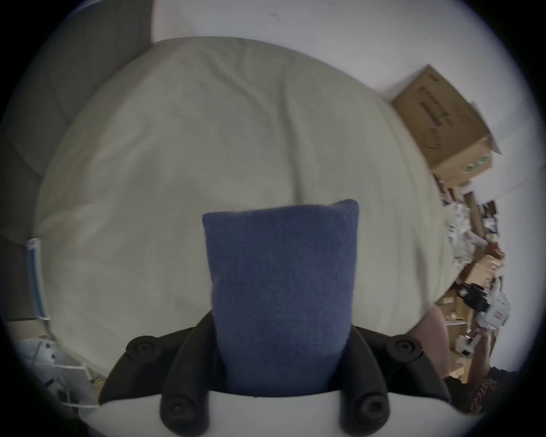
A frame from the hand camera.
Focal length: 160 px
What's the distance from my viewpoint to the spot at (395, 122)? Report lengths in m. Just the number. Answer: 0.608
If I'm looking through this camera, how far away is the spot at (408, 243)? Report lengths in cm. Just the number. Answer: 30.6
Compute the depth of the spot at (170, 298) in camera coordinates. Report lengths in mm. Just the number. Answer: 150
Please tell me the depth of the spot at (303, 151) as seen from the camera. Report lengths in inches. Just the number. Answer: 10.7
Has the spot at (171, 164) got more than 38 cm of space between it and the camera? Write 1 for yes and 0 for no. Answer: 0
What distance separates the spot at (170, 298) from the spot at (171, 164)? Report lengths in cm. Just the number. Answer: 17.8
